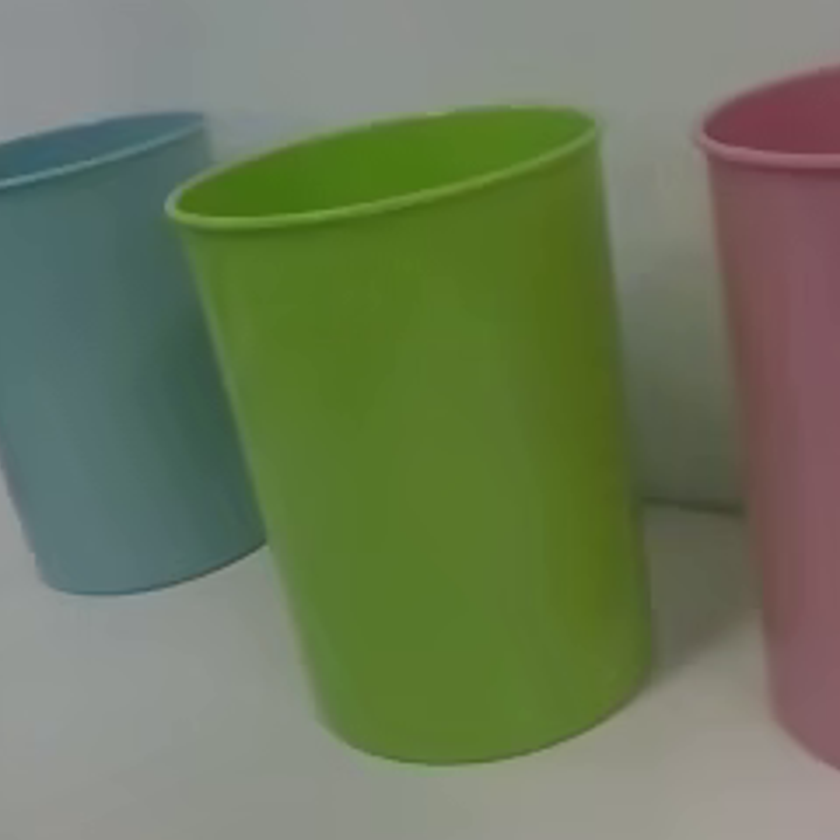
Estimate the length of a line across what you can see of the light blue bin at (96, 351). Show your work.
Actual size ≈ 25.4 cm
Opposite edges: (48, 135), (154, 588)
Size in pixels = √((154 - 48)² + (588 - 135)²) = 465 px
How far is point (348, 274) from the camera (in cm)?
44.2
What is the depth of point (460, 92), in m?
0.625
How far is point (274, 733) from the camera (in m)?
0.583
